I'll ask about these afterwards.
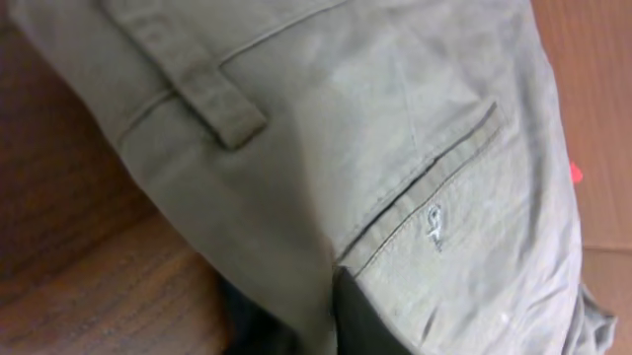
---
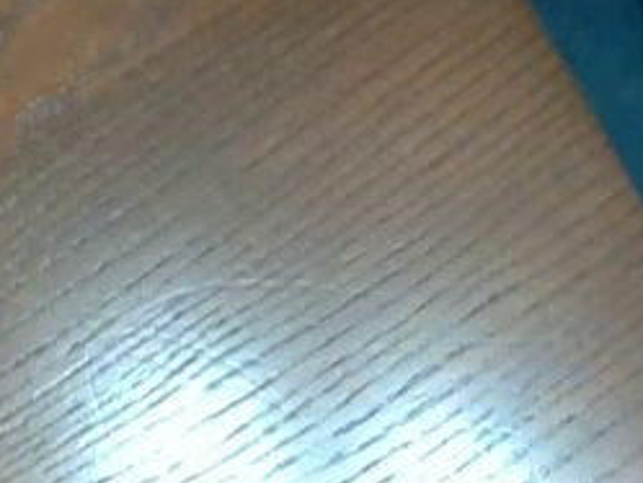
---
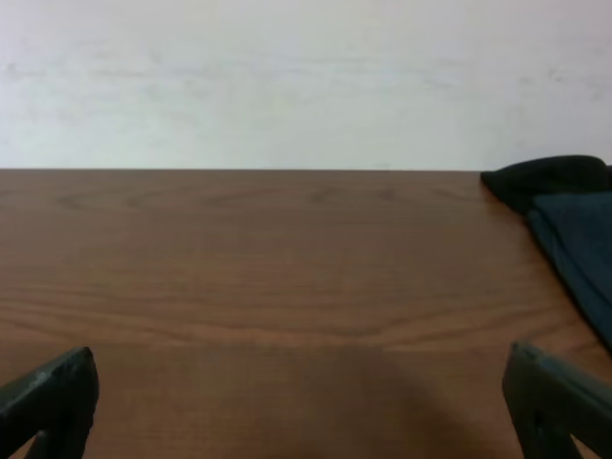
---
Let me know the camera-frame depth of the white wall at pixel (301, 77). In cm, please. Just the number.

52.7

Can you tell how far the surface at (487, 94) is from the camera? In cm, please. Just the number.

54.0

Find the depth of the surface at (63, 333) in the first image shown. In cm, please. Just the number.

9.9

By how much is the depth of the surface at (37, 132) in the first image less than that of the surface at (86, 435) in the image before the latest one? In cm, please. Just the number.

10.1

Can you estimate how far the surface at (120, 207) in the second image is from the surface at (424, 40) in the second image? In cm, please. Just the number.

7.6

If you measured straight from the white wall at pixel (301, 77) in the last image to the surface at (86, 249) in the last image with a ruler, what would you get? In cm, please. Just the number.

32.7

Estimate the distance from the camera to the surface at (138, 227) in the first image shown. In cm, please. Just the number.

11.2

